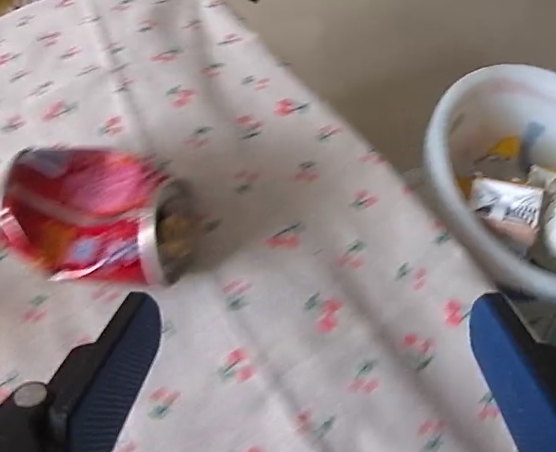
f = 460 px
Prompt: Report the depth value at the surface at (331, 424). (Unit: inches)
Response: ~6.9 in

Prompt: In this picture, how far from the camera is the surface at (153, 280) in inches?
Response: ~7.1 in

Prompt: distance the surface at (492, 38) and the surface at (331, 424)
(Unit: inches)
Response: ~34.6 in

